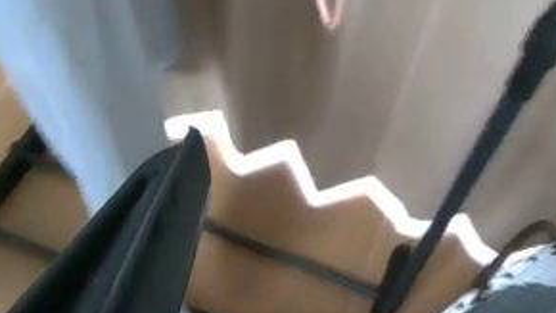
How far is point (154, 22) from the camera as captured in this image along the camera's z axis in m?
0.97

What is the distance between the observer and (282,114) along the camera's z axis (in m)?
1.16

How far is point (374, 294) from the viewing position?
1141mm

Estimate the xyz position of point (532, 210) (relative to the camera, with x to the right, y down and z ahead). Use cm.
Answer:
(46.6, 9.9, 107.9)

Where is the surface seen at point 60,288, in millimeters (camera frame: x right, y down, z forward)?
(-45, 28, 138)

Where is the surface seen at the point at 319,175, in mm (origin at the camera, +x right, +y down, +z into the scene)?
(87, 41, 1261)

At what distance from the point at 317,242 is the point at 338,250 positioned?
0.04m

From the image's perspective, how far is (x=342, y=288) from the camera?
115.4 cm

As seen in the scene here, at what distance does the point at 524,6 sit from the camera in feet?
2.45

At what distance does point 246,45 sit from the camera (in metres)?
1.05

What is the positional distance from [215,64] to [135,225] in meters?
1.01

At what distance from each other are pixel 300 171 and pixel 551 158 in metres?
0.50

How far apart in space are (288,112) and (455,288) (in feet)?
1.53

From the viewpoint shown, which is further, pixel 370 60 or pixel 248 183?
pixel 248 183

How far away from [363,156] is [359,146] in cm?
2.8

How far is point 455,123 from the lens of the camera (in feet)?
3.21

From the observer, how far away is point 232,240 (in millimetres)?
1185

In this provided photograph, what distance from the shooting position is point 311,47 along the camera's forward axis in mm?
978

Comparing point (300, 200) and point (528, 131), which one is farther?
point (300, 200)

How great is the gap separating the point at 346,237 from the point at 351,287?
0.10 m
